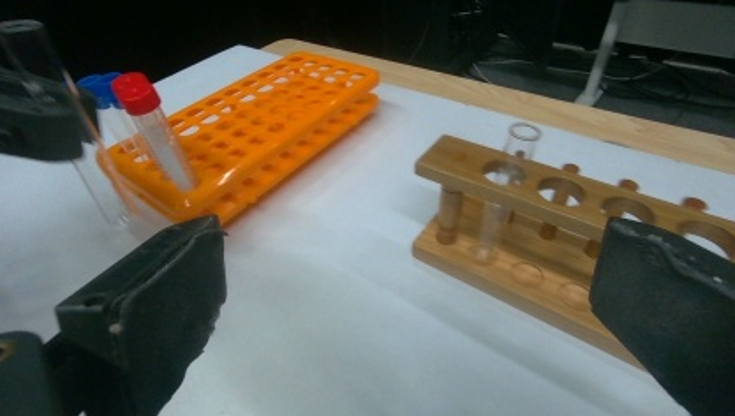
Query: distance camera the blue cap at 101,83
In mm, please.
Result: Around 250 millimetres.
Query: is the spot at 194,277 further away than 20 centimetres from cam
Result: no
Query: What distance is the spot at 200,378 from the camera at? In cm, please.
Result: Its depth is about 22.1 centimetres.
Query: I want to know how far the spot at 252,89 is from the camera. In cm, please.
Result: 38.4 centimetres or so.
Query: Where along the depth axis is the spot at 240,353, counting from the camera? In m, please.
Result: The camera is 0.231 metres from the spot at 240,353.
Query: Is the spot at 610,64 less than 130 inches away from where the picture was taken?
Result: yes
